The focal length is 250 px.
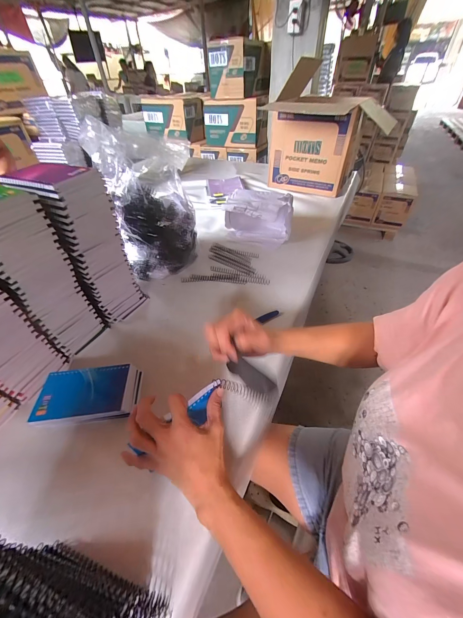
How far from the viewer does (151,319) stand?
552 millimetres

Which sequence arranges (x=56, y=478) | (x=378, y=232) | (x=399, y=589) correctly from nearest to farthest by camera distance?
1. (x=399, y=589)
2. (x=56, y=478)
3. (x=378, y=232)

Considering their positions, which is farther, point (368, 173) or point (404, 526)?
point (368, 173)

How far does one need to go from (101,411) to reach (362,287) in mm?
1776

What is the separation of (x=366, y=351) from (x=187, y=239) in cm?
44.2

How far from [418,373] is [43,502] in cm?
46.3

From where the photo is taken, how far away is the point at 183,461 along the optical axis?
27.6 cm

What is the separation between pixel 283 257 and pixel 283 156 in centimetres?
52.6

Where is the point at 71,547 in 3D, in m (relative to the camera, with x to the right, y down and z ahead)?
(-0.181, 0.270, 0.280)

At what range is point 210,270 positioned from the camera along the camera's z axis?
25.47 inches

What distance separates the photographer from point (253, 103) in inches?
64.88

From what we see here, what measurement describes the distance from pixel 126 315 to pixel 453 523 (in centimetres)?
54.9

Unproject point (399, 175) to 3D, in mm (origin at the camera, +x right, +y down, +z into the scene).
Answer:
(1483, -1175, 2169)

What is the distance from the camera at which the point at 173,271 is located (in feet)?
2.076

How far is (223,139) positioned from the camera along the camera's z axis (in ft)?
6.031

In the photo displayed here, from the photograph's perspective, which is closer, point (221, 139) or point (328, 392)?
point (328, 392)

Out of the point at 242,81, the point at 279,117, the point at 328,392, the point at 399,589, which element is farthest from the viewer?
the point at 242,81

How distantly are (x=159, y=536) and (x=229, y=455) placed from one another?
0.381 feet

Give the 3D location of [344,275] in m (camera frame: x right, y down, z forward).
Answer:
(0.819, -0.241, 1.779)

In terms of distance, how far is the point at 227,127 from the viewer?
5.767ft

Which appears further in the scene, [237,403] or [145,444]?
[237,403]

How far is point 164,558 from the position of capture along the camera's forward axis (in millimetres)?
271

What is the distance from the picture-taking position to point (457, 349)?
20.7cm
